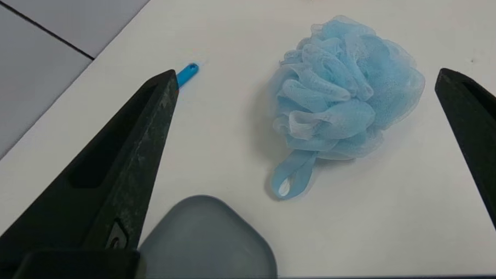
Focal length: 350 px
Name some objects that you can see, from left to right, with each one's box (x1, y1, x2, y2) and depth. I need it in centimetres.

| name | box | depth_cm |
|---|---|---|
| blue plastic stick | [177, 63, 199, 90] | 43.0 |
| light blue bath pouf | [269, 16, 425, 200] | 28.6 |

